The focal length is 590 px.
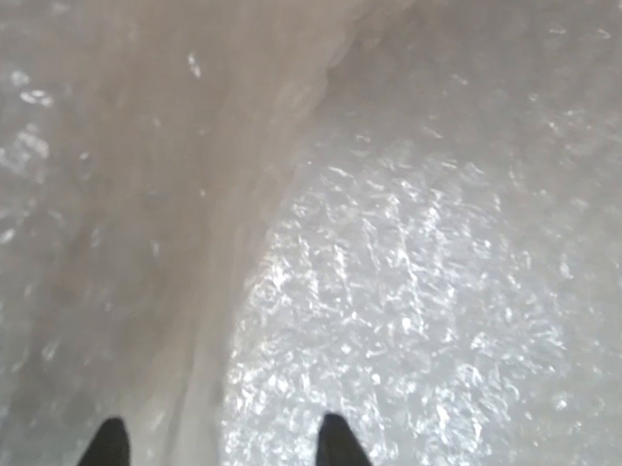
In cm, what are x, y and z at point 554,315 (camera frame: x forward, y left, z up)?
(19.4, -6.9, -2.1)

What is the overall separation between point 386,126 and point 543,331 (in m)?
0.076

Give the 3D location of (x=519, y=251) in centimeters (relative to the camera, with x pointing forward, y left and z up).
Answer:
(18.7, -5.8, -0.3)

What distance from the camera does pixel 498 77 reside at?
170mm

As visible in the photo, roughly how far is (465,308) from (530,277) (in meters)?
0.021

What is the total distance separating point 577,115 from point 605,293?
0.168ft

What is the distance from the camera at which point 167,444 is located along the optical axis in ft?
0.611

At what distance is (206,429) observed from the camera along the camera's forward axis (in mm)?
187

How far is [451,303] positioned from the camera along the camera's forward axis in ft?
0.617

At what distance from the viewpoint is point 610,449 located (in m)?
0.212

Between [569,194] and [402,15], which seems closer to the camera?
[402,15]

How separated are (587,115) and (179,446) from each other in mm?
149

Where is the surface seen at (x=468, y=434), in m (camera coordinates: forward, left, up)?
(0.202, -0.045, -0.055)

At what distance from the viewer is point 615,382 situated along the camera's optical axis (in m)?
0.205

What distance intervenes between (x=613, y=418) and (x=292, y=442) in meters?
0.098

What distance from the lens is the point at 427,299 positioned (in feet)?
0.612

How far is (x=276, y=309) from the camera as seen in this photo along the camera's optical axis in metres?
0.180

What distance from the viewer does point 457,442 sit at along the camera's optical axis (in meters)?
0.203

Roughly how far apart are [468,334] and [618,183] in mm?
59
